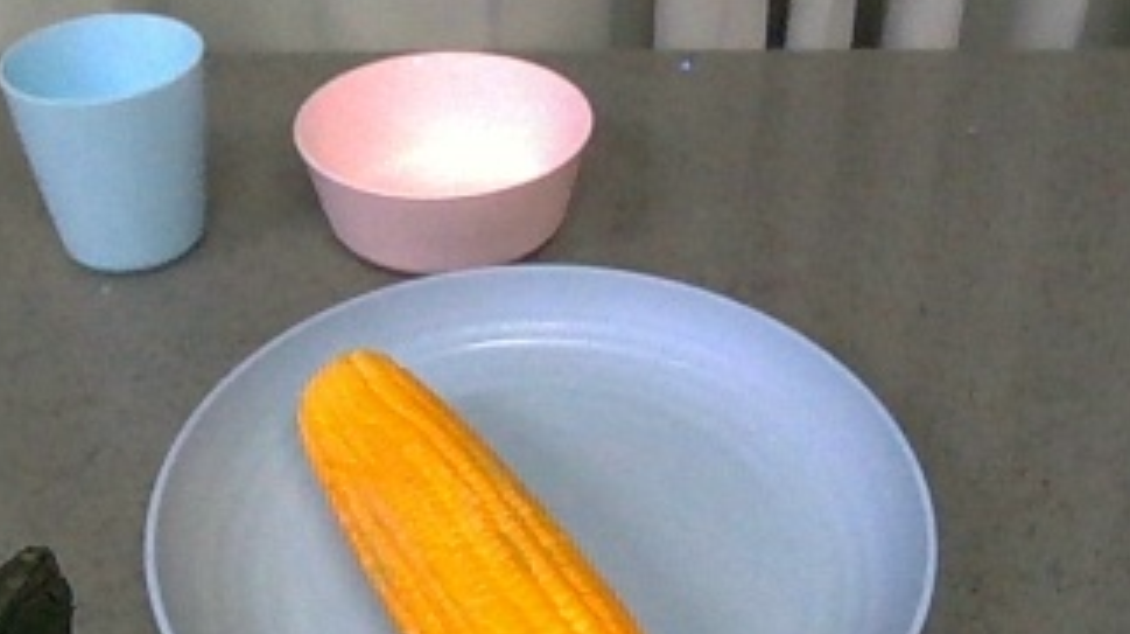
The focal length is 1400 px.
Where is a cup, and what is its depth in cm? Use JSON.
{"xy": [124, 162], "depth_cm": 52.2}
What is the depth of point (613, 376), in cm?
48.3
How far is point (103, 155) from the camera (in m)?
0.517
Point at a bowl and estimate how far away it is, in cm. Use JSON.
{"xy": [442, 155], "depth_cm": 61.3}
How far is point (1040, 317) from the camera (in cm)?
52.7
